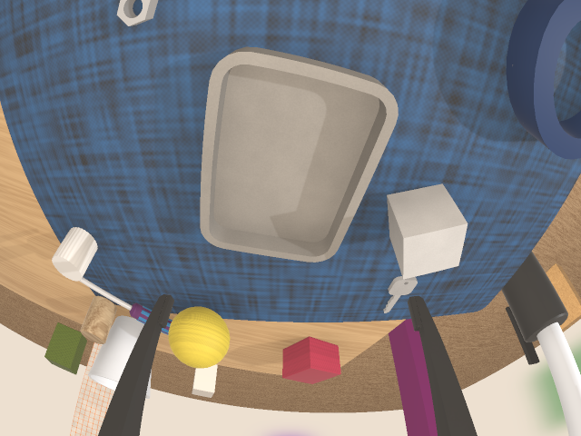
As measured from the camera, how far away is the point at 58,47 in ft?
0.331

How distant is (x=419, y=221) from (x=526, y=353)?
234.8 centimetres

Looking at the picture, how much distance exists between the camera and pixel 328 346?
294mm

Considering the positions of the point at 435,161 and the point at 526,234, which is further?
the point at 526,234

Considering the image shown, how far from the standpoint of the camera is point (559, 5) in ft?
0.195

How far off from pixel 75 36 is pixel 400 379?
1.508 meters

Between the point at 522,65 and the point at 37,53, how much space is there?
26.1 cm

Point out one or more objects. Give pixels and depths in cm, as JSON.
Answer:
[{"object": "nut", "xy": [129, 13], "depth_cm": 9.3}, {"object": "ball", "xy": [199, 337], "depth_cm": 21.0}, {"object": "screwdriver", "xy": [134, 310], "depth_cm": 24.3}, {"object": "cap", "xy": [74, 253], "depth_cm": 17.3}, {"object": "key", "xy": [399, 290], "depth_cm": 22.4}, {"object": "tray", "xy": [289, 153], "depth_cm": 14.5}]

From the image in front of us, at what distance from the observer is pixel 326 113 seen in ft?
0.427

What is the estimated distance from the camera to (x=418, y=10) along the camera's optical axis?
0.313 ft

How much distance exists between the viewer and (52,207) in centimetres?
17.5

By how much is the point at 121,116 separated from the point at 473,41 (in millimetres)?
187

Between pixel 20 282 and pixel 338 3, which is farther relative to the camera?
pixel 20 282

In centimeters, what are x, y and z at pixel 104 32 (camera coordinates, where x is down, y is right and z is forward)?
(-9.1, -9.5, 10.1)

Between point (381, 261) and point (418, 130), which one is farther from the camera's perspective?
point (381, 261)

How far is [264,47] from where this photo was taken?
11.2 centimetres

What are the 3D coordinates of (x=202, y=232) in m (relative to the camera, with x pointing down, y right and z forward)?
(0.009, -0.052, 0.166)

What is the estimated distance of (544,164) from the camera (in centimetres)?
14.1
